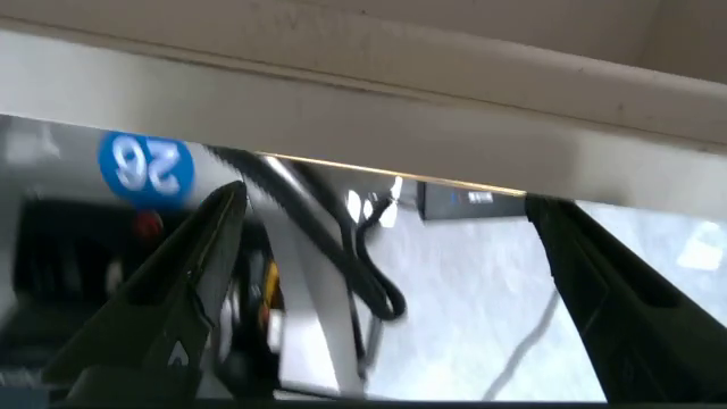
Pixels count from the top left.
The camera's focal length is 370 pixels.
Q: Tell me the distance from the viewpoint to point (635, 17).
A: It's about 23.9 centimetres away.
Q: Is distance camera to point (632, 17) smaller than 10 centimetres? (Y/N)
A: N
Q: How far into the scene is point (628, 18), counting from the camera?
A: Estimated at 23.8 centimetres.
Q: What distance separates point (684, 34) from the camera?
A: About 21.5 centimetres from the camera.
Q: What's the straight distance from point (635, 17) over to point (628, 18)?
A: ~0.5 centimetres
